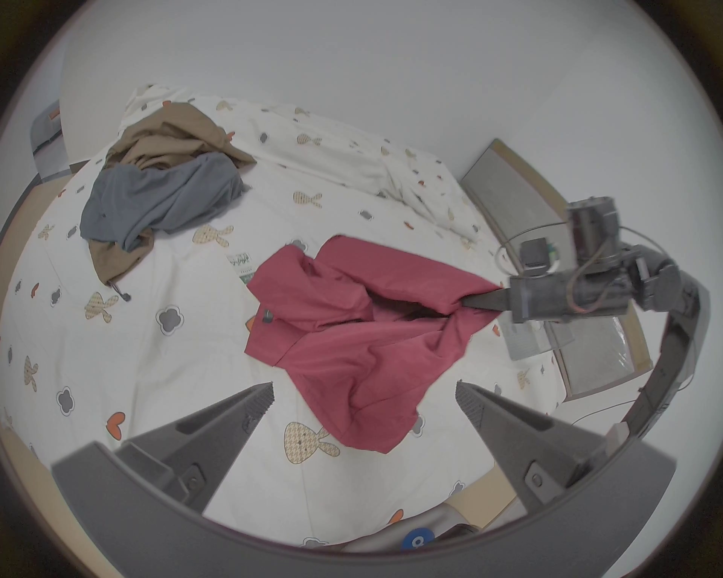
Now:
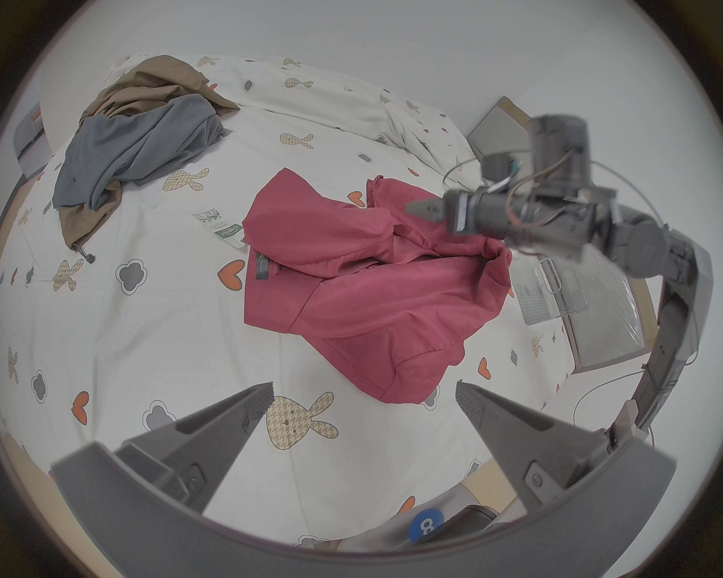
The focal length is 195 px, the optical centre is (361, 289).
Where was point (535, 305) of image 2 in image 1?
[523, 341]
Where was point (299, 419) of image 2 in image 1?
[310, 440]
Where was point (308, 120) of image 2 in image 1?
[317, 176]
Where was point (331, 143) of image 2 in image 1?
[337, 201]
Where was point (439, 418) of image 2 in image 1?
[425, 443]
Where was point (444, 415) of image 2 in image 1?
[430, 440]
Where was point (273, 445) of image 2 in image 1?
[288, 460]
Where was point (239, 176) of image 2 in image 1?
[260, 235]
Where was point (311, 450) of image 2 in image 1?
[318, 465]
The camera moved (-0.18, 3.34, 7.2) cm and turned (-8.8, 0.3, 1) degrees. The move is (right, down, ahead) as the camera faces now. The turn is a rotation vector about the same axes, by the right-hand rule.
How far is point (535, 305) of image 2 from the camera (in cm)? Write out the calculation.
Match in image 1: (523, 341)
Lens distortion: too large to triangulate
Estimated depth ≈ 50.9 cm
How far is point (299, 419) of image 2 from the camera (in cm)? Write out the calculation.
Match in image 1: (310, 440)
Lens distortion: too large to triangulate
Estimated depth ≈ 18.7 cm
